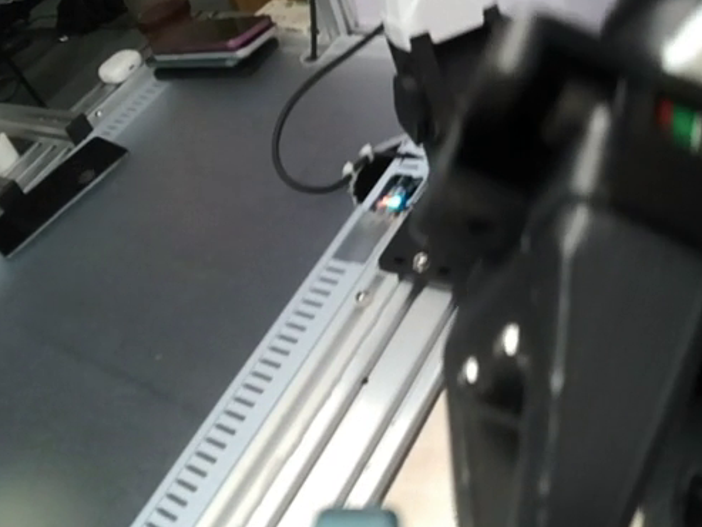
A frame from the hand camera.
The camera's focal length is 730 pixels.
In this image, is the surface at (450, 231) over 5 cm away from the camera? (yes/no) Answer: yes
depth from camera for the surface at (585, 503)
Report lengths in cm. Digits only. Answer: 8.6
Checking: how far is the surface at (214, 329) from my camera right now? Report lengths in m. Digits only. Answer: 0.519
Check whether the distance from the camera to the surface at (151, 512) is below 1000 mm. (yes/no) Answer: yes
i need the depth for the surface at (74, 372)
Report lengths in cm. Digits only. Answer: 52.9
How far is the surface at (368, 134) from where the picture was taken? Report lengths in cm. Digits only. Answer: 63.4
